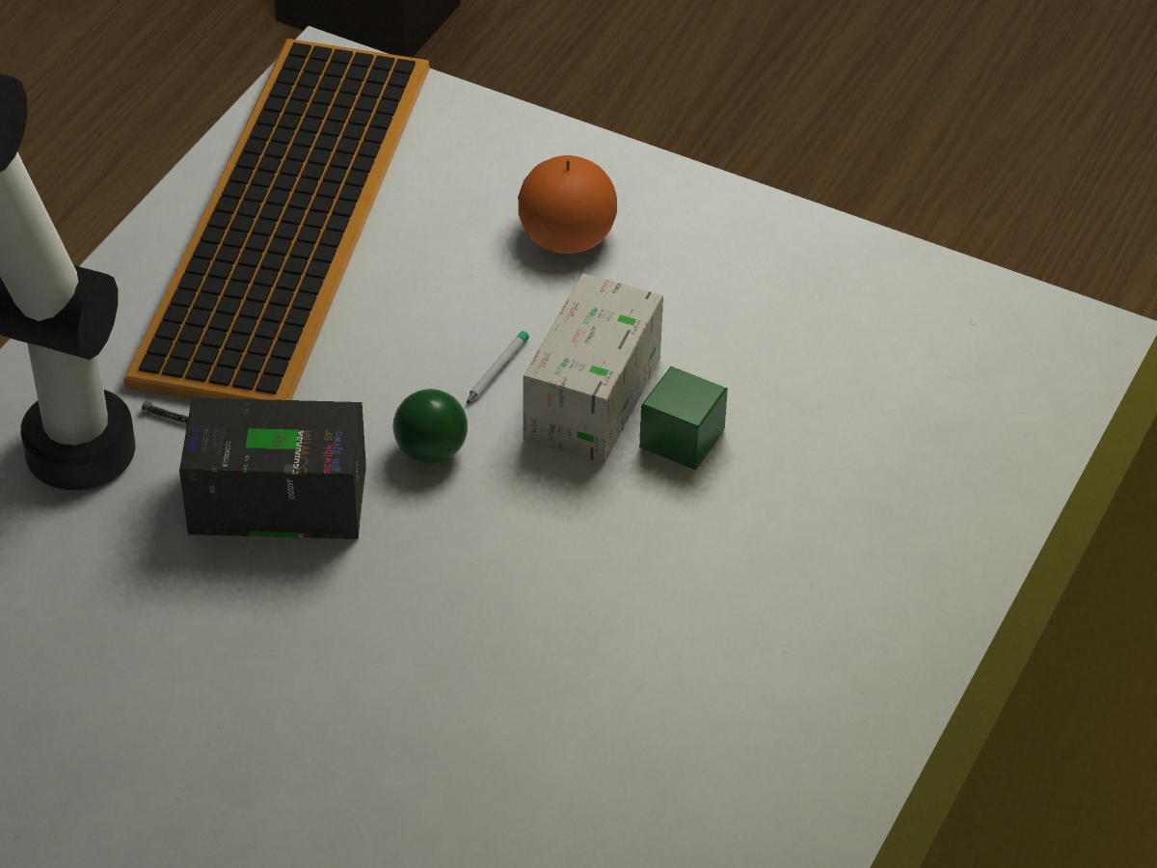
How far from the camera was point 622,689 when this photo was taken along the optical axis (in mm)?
1932

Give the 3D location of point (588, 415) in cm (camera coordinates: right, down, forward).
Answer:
(0.8, -1.4, 204.9)

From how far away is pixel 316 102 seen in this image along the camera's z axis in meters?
2.346

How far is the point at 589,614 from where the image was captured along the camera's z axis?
1979 mm

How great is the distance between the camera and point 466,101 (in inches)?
93.47

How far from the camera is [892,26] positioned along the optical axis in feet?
12.663

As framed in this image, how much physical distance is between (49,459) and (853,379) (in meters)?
0.624

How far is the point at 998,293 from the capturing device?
221.6cm

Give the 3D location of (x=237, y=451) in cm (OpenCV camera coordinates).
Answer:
(-24.8, 1.3, 198.7)

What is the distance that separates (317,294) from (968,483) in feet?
1.767

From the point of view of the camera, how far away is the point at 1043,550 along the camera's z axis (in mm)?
1382

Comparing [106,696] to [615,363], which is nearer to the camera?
[106,696]

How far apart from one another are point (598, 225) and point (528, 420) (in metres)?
0.207

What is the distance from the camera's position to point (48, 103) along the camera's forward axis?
3720mm

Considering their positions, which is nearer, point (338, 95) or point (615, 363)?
point (615, 363)

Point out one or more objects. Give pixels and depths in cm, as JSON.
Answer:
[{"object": "box", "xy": [592, 367], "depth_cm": 205.3}, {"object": "keyboard", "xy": [280, 227], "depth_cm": 223.5}]

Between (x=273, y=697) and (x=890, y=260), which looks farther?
(x=890, y=260)

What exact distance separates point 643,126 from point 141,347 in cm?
165.7
